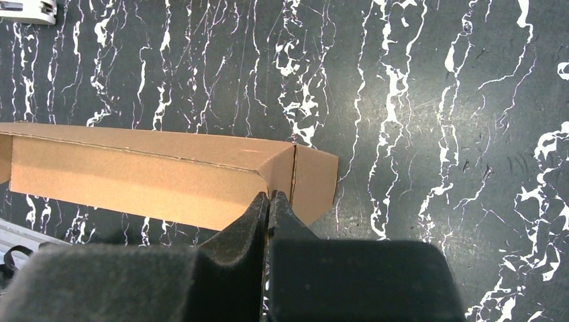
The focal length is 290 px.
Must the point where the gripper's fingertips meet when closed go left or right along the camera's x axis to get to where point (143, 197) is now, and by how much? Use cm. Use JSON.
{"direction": "left", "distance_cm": 9.4}

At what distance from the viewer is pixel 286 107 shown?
0.365m

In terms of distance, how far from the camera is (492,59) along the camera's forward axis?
29.5 centimetres

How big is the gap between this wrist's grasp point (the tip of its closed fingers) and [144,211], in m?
0.113

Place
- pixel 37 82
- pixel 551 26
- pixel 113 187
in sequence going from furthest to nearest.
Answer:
1. pixel 37 82
2. pixel 551 26
3. pixel 113 187

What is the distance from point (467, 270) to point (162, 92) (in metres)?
0.448

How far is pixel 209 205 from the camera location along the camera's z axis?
192mm

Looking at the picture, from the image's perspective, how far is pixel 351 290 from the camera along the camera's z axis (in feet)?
0.100

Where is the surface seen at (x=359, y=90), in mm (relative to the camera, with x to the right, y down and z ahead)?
(86, -86, 337)

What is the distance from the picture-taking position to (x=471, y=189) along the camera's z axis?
307mm

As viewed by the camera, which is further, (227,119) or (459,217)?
(227,119)

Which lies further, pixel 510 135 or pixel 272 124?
pixel 272 124

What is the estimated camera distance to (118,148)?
0.180 metres

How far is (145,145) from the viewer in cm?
19.1

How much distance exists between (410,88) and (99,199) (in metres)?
0.318

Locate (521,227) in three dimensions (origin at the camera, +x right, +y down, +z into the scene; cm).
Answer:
(24.2, 6.5, 29.5)

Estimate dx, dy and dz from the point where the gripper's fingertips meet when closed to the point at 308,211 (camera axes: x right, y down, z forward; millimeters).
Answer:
(27, 21, 90)

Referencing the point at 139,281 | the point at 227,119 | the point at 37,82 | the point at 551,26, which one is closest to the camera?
the point at 139,281

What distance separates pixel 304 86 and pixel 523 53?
22.5 cm

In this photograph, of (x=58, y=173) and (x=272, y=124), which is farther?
(x=272, y=124)

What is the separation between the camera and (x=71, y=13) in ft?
1.533

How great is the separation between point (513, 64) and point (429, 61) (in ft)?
0.257

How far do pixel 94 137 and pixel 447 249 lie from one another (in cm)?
35.1

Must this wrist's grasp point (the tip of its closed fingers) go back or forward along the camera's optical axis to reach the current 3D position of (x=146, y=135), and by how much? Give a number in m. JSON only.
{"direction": "forward", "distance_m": 0.064}

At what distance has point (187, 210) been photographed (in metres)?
0.198

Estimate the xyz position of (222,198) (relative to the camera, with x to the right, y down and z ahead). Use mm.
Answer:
(-40, 22, 188)

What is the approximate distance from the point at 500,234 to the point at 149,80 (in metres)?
0.485
